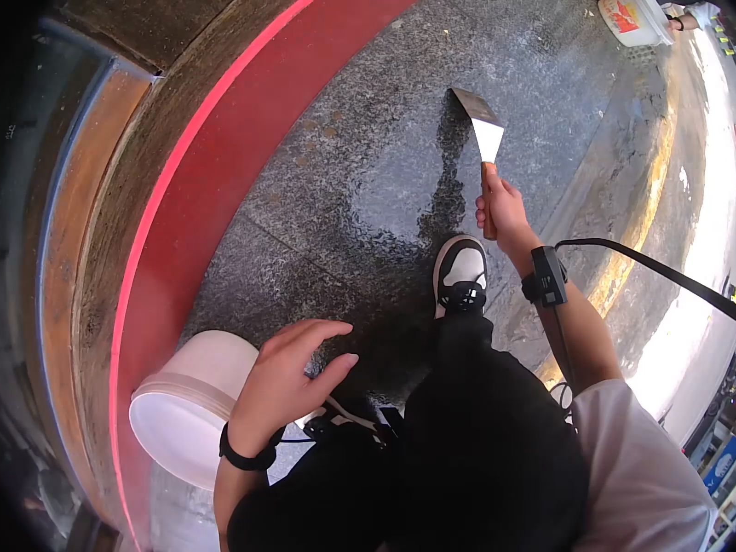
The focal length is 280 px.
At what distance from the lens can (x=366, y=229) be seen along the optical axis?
0.47 m

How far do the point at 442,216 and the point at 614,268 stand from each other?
2.532ft

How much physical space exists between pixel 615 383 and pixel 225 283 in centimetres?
58.0

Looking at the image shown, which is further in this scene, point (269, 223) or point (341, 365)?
point (269, 223)

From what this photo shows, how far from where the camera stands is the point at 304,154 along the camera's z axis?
0.42m

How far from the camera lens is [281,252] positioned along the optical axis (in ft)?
1.52

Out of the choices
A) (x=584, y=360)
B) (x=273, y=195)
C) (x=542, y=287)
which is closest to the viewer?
(x=584, y=360)

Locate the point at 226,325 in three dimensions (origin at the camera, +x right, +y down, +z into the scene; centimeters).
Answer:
(-27.0, 9.4, 48.4)

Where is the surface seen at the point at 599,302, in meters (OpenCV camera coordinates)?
(0.803, 0.091, 0.735)

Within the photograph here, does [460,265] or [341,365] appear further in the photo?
[460,265]

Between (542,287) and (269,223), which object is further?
(269,223)

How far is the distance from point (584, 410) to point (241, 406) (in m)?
0.31

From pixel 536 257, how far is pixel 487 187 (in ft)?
0.49

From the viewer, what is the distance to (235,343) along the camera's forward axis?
0.46 meters

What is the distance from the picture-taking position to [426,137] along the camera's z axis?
0.44 metres

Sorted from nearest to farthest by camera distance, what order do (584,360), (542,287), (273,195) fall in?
(584,360)
(542,287)
(273,195)

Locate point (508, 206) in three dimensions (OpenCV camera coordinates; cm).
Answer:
(18.9, -9.5, 33.9)

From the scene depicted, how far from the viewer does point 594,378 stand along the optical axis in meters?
0.22

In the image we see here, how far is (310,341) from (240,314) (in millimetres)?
303

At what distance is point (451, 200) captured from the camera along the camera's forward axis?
0.48 meters

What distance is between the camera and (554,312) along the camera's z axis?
0.885 feet

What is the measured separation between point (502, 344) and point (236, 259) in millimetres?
726

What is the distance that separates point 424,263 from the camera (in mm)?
502
